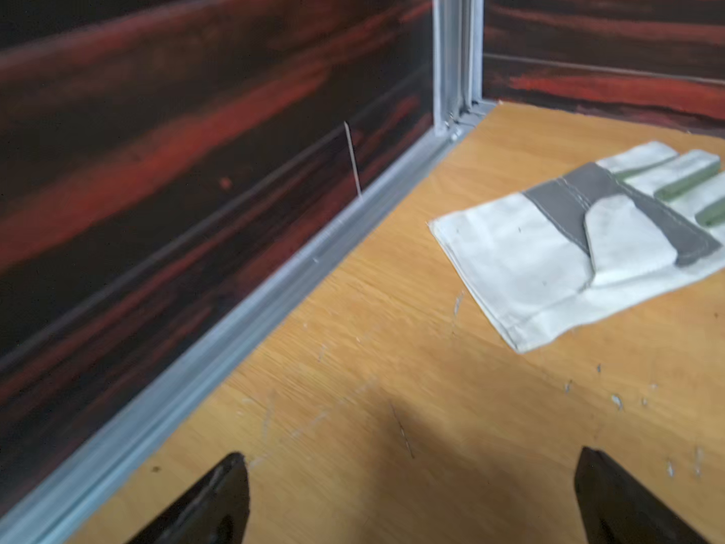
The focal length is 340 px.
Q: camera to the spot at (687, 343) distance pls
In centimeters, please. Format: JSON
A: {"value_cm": 17.5}
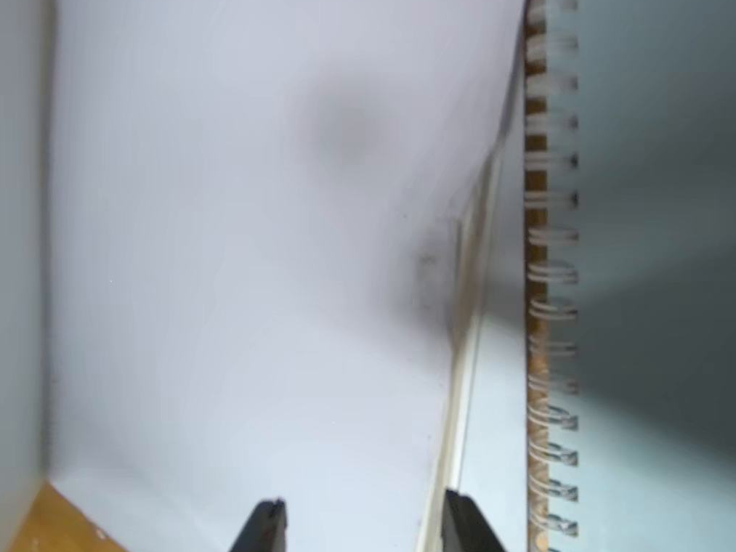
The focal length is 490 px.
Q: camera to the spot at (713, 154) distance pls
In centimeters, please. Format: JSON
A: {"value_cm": 10.3}
